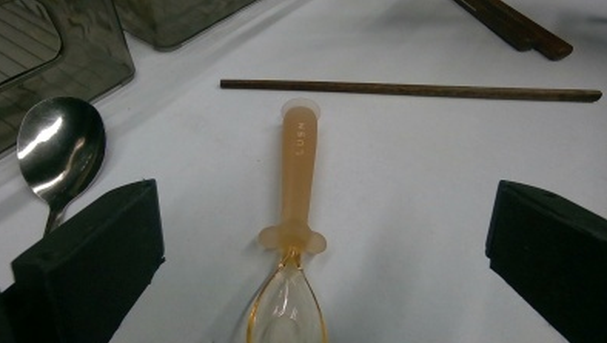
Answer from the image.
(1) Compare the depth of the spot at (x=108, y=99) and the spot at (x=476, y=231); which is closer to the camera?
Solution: the spot at (x=476, y=231)
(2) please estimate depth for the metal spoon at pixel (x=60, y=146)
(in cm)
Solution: 14.2 cm
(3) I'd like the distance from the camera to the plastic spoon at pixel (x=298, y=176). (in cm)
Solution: 14.7 cm
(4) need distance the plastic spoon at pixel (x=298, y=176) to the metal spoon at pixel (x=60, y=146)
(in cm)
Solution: 10.5 cm
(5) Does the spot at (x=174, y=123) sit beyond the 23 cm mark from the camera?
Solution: no
